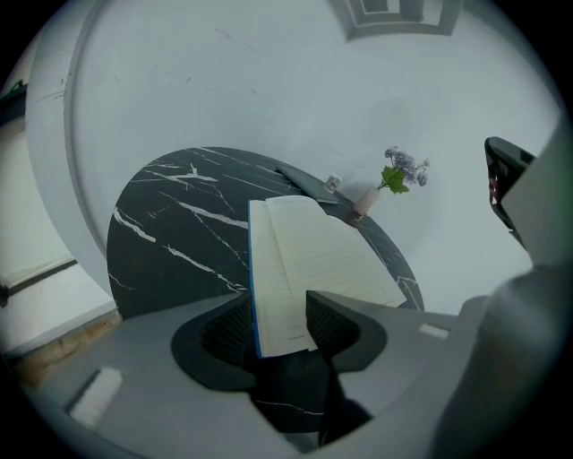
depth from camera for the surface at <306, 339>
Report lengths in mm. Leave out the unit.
106
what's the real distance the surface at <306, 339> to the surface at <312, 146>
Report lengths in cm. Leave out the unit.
82.9
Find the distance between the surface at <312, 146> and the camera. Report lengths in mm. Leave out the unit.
696
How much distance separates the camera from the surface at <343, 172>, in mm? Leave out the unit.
649
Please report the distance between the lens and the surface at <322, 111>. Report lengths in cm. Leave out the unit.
59.9
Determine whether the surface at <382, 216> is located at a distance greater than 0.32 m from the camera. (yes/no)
yes
